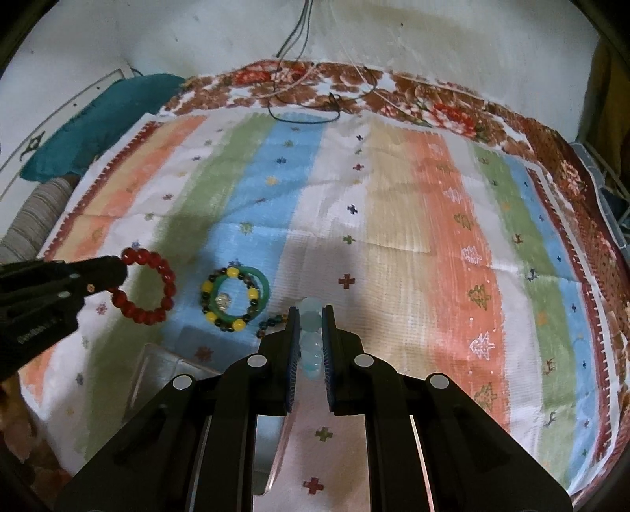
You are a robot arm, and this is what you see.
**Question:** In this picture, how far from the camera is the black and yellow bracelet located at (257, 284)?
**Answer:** 0.281 metres

